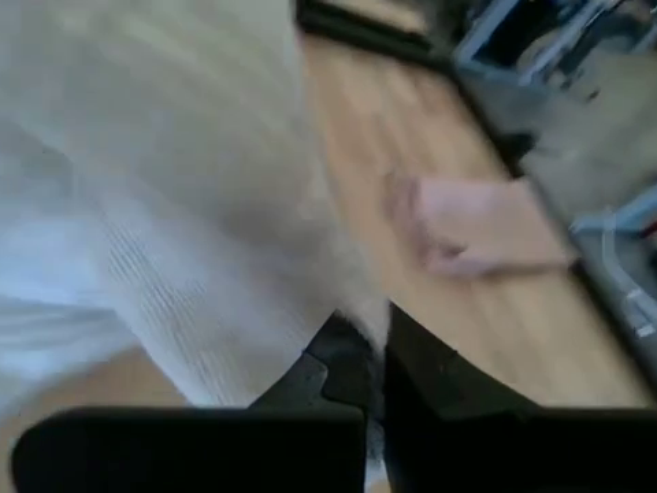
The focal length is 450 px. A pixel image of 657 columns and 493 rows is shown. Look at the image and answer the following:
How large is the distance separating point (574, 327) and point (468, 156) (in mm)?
246

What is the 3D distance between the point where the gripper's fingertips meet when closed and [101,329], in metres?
0.175

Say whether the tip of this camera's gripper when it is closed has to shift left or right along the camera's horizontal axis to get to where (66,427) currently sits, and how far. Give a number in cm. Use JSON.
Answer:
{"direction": "left", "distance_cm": 3.0}

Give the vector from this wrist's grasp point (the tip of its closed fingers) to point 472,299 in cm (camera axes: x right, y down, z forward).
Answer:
(12.6, 3.1, 31.0)

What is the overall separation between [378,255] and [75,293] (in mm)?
243

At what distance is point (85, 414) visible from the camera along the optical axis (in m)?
0.034

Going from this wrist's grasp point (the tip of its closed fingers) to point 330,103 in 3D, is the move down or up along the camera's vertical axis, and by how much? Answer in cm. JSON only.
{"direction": "up", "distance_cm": 18.1}

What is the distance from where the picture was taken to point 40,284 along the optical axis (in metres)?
0.219

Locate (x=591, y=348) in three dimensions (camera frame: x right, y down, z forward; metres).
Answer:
(0.277, 0.107, 0.464)

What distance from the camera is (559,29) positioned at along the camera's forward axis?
3.021 m

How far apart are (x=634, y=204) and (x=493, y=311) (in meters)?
2.624

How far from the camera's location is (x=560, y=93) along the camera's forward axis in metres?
3.643

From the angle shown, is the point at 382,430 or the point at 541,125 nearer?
the point at 382,430

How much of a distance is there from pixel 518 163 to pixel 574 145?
2.955m

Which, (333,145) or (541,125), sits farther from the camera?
(541,125)

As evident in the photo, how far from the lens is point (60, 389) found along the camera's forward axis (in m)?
0.216

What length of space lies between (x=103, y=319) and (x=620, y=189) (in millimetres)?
3525

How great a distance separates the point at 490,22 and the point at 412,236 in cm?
294.7

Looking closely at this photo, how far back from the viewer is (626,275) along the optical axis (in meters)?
2.333

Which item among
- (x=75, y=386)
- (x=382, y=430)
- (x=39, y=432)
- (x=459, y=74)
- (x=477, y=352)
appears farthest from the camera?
(x=459, y=74)

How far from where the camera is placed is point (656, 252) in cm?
262.2

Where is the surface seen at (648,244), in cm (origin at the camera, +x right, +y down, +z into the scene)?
(195.8, -1.3, 270.6)

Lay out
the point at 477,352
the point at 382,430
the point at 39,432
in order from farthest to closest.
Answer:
the point at 477,352, the point at 382,430, the point at 39,432

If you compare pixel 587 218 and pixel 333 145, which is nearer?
pixel 333 145

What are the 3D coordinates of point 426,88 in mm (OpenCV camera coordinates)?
(143, -232, 650)

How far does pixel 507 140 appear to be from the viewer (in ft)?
2.060

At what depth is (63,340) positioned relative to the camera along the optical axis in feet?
0.719
